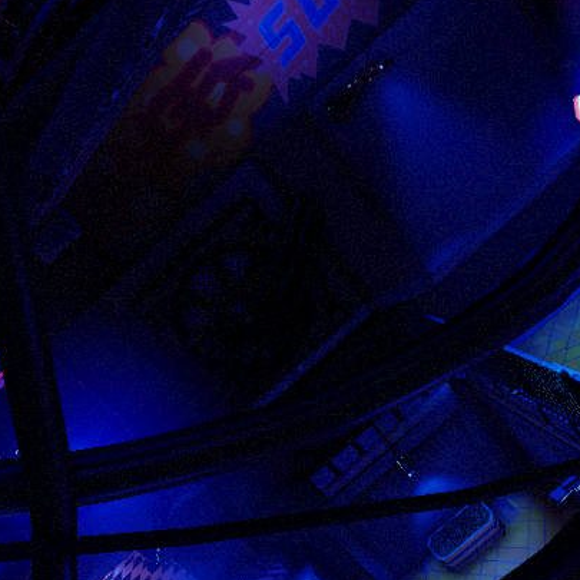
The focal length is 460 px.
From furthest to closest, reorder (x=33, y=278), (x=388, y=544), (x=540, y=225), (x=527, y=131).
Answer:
(x=540, y=225) > (x=388, y=544) > (x=527, y=131) > (x=33, y=278)

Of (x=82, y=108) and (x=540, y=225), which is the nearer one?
(x=82, y=108)

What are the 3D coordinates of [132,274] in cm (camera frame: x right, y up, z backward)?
(-438, 38, -1249)

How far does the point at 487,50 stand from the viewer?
40.3ft

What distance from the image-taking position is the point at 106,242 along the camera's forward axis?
13.2 meters

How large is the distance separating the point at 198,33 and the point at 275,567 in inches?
633

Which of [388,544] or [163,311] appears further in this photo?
[388,544]

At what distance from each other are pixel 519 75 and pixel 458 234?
4.07m

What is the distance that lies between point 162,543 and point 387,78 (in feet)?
40.5

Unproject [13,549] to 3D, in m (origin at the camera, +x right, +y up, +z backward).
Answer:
(-0.77, -0.72, -1.15)

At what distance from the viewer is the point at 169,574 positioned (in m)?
23.8

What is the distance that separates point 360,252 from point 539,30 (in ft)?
22.2

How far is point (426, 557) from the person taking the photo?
14880 millimetres

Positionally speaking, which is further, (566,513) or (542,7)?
(566,513)

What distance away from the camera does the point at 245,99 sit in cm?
1347

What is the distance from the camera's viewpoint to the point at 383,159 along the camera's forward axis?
1210 cm

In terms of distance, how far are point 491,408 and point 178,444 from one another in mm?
14113

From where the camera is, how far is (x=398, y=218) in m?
12.4

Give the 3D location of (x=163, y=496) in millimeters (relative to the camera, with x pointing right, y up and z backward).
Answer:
(-3554, -5816, -12123)

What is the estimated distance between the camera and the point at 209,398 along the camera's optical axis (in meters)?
13.5

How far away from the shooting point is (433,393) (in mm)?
13979

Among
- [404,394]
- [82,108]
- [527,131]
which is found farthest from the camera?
[527,131]

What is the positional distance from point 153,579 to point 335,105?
1037 inches
